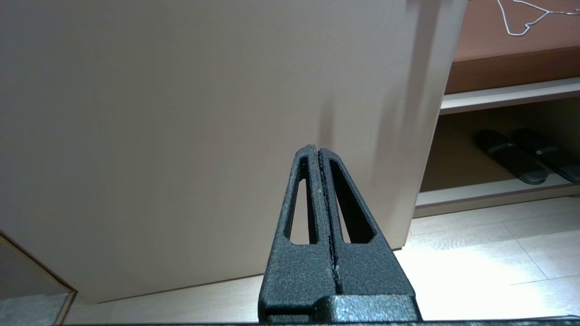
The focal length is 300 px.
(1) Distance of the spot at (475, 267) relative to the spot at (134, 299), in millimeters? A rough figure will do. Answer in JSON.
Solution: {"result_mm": 968}
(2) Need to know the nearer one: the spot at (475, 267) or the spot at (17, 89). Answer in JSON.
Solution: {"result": "spot at (17, 89)"}
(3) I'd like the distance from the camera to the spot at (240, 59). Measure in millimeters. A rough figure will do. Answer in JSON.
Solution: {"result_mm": 459}
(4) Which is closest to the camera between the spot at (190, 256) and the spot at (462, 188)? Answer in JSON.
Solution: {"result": "spot at (190, 256)"}
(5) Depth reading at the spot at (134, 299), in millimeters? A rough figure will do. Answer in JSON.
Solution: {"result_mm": 832}
